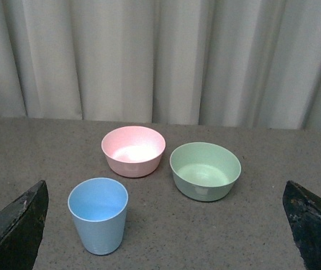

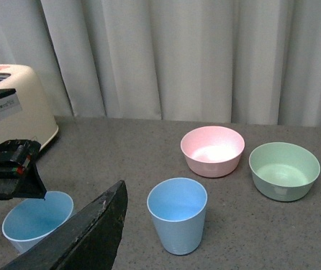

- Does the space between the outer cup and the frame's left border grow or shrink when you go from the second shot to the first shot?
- Shrink
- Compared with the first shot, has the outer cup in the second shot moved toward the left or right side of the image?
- Right
